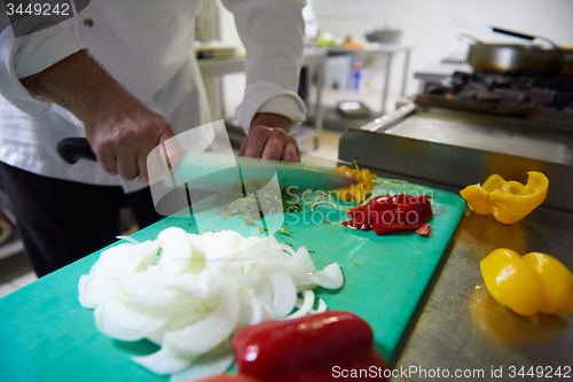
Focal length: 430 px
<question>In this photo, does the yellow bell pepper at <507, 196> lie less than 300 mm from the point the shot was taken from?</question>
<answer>no</answer>
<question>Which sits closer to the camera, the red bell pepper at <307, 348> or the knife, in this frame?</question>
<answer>the red bell pepper</answer>
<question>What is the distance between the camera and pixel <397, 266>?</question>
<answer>439 mm</answer>
